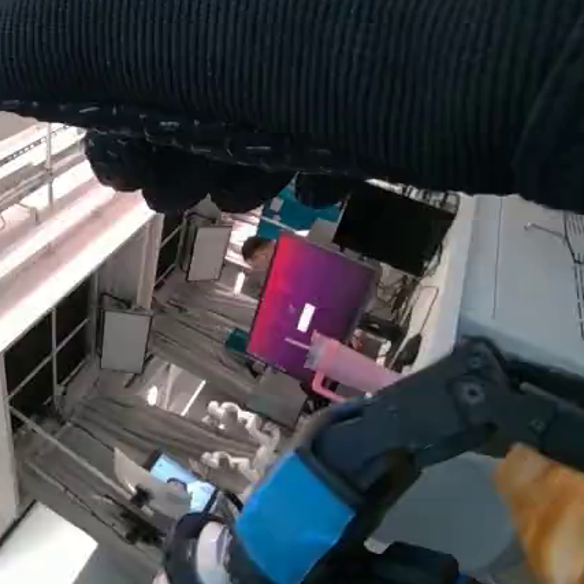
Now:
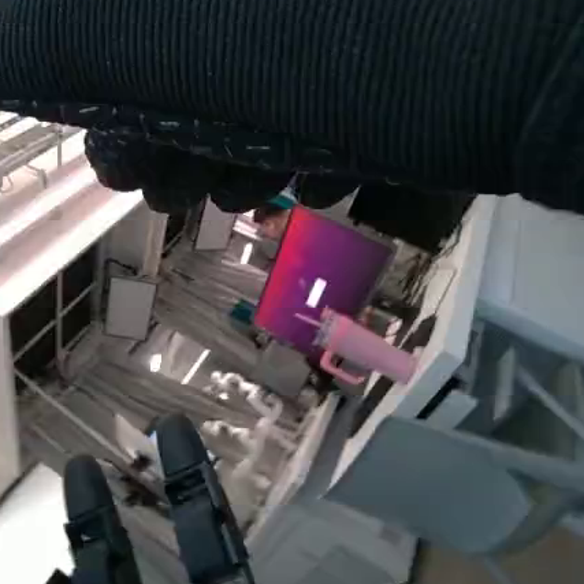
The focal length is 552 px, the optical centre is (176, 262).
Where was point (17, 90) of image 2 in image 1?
on the gripper
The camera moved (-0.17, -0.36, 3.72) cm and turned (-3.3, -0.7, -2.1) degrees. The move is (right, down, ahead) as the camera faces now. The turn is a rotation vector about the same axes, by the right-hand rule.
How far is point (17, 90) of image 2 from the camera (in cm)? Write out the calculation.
Same point in image 1: it moves with the camera, so can't triangulate
Estimated depth ≈ 7.9 cm
